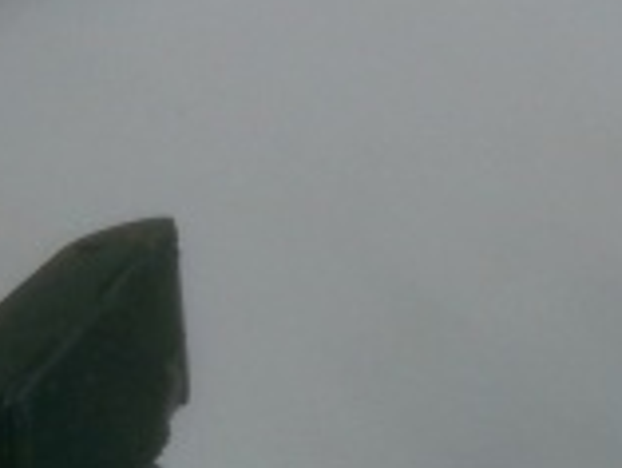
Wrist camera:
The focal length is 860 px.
(1) Estimate how far from the lens pixel (x=556, y=450) is. (in centimeters)
Solution: 20.1 cm
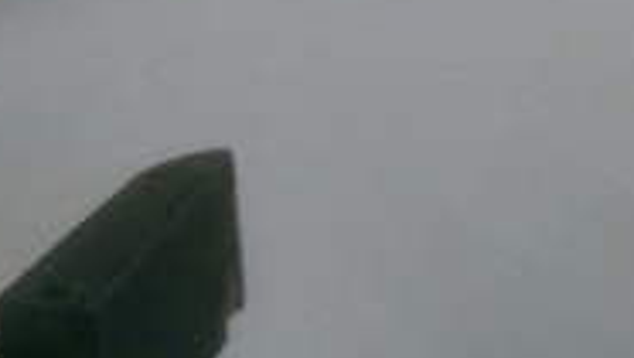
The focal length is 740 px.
(2) Estimate how far from the lens pixel (x=247, y=110) is. (in centimeters)
Solution: 28.0 cm
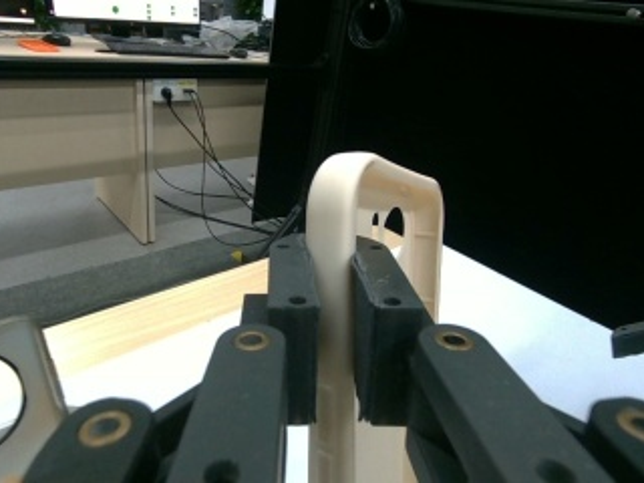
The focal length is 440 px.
(3) Estimate how far from the lens pixel (x=99, y=31) is. (in centimeters)
Solution: 164.8 cm
